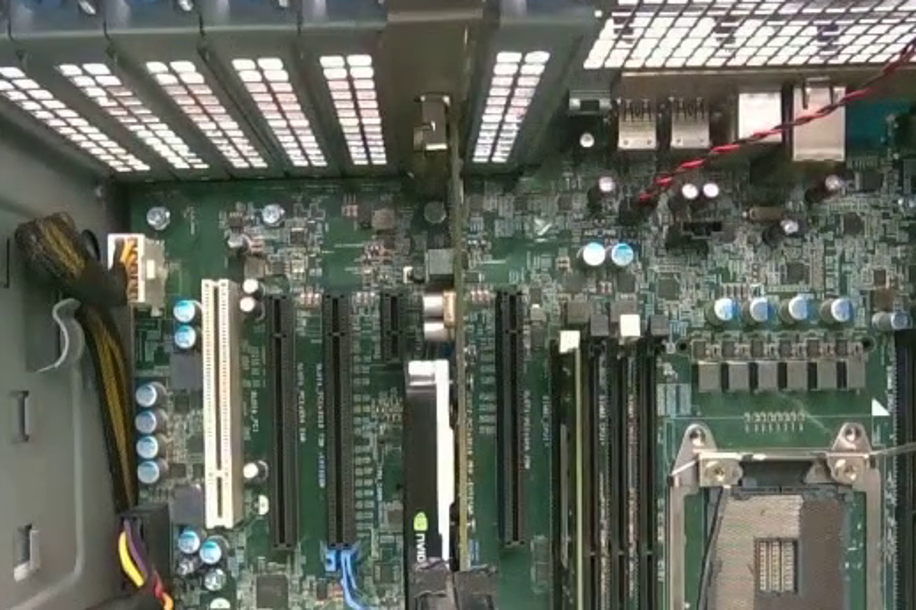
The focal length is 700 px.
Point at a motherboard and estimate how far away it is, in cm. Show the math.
Pixel: (658, 471)
Endpoints: (138, 410), (897, 410)
Apparent size = 897 − 138 = 759 px
True size ≈ 27.3 cm
Distance from the camera = focal length × true size ÷ apparent size = 700 × 27.3 ÷ 759 = 25.2 cm
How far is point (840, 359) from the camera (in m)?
0.25
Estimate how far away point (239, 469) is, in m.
0.25
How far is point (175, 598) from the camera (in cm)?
25.2
